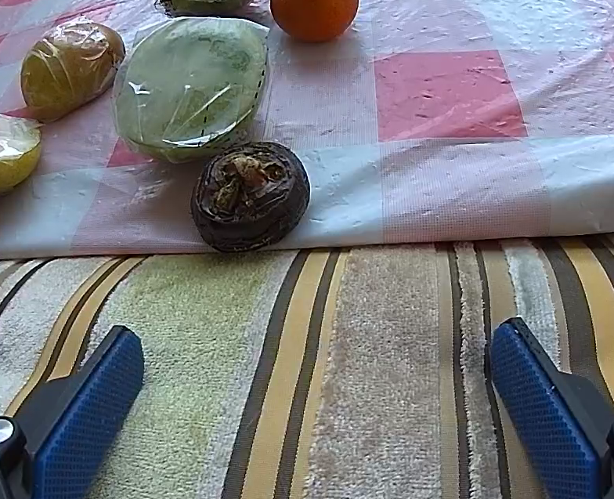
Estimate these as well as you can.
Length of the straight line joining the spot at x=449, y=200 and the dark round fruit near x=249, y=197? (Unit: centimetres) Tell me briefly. That's roughly 6.4 cm.
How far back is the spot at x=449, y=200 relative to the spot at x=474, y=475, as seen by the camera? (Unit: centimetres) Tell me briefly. About 6.5 cm.
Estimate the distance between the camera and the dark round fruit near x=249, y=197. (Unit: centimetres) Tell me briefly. I'd estimate 14.5 cm.
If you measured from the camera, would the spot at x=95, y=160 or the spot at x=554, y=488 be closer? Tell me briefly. I'd say the spot at x=554, y=488.
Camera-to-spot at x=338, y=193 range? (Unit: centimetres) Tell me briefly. 16.2 cm from the camera.
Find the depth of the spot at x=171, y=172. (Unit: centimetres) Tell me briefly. Estimated at 18.2 cm.
